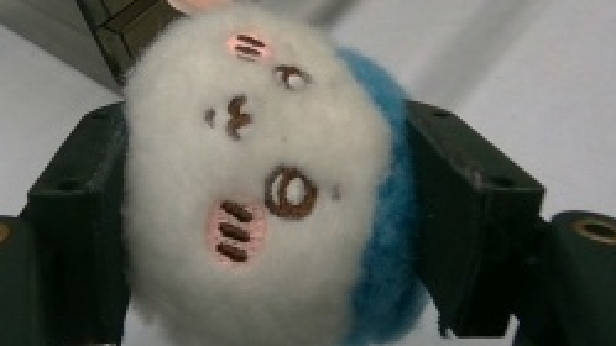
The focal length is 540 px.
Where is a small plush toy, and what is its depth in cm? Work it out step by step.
Position in the image: (270, 194)
Endpoints: (128, 184), (409, 158)
Apparent size = √((409 - 128)² + (184 - 158)²) = 282 px
Actual size ≈ 5.0 cm
Distance from the camera = focal length × actual size / apparent size = 540 × 5.0 / 282 = 9.6 cm
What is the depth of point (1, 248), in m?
0.073
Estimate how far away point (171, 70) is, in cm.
9.8
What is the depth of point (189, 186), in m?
0.090
